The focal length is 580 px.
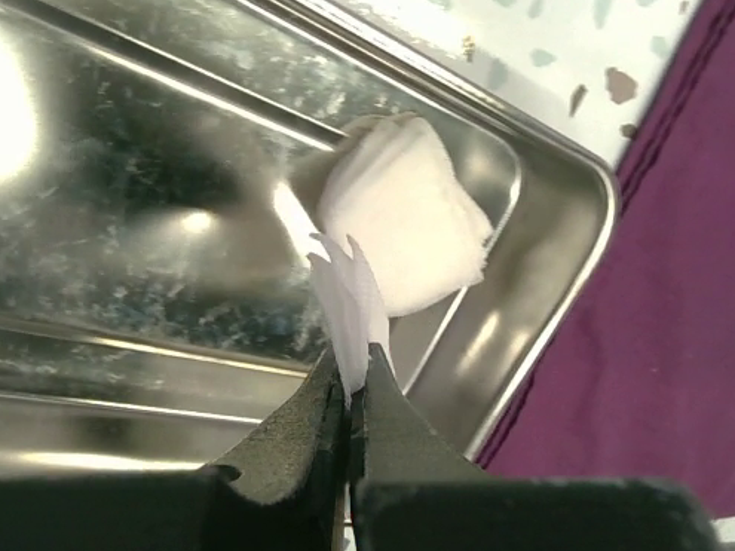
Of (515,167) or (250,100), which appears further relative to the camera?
(515,167)

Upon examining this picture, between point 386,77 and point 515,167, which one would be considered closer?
point 386,77

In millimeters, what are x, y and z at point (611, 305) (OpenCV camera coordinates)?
(122, 15, 286)

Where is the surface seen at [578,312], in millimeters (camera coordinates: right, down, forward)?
(102, 18, 278)

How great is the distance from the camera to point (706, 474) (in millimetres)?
439

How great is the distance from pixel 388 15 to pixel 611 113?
0.109 meters

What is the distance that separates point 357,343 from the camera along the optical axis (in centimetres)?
12.8

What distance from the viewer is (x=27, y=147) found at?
15.5cm

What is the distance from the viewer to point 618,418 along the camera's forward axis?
342mm

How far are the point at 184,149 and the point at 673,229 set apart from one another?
0.756 feet

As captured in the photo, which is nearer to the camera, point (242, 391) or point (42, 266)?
point (42, 266)

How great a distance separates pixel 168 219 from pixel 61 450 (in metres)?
0.092

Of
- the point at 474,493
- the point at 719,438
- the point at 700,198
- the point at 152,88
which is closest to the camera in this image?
the point at 474,493

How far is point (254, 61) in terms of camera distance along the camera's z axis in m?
0.168

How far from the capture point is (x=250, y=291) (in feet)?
0.663

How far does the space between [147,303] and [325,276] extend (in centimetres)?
8.5

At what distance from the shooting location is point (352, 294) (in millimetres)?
130

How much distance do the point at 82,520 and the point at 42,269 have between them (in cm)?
16.0

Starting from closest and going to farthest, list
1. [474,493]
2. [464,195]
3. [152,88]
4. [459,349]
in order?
[474,493] < [152,88] < [464,195] < [459,349]

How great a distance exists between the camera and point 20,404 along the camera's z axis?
18.9cm

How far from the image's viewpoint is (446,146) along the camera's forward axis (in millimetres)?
207

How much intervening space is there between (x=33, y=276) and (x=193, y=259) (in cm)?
4.5

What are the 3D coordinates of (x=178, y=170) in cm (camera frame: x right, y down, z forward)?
(-5.6, -3.2, 17.3)
